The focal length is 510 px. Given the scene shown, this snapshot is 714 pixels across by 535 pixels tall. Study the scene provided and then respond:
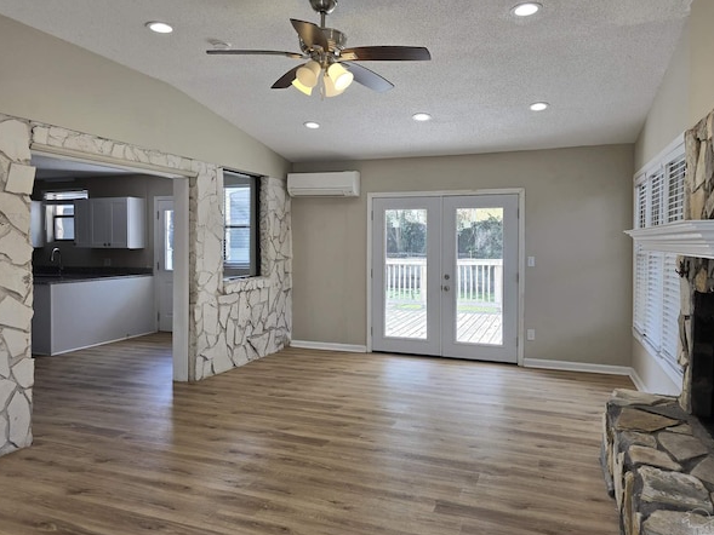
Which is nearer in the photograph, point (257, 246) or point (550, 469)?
point (550, 469)

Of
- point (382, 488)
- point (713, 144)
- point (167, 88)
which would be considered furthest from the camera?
point (167, 88)

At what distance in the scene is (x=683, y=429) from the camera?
2.55 m

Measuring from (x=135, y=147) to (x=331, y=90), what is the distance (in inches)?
89.6

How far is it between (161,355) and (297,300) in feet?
6.07

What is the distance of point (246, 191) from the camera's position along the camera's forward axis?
20.9 ft

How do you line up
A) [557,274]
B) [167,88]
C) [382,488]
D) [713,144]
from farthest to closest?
[557,274] → [167,88] → [382,488] → [713,144]

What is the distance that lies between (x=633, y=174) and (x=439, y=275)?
2.38 m

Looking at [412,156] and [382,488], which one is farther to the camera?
[412,156]

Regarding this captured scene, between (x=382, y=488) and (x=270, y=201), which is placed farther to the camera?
(x=270, y=201)

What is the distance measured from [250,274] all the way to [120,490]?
3.72m

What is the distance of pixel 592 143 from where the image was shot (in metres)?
5.46

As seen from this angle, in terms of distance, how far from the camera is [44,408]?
14.3 feet

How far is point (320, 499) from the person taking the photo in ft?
9.33

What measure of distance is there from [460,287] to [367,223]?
1.44 metres

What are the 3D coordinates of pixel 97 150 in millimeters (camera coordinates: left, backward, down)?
(2042, -4007, -922)

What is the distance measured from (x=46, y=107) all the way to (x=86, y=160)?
19.4 inches

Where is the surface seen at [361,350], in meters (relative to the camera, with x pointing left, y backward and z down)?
(-0.06, -6.67, 1.09)

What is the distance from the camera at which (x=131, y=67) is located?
13.9 ft

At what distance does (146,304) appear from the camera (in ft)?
25.8

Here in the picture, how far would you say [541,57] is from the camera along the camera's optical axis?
3727 mm

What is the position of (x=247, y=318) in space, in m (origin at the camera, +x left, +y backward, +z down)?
(1.29, -6.06, 0.61)

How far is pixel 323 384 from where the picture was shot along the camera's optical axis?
5118 millimetres
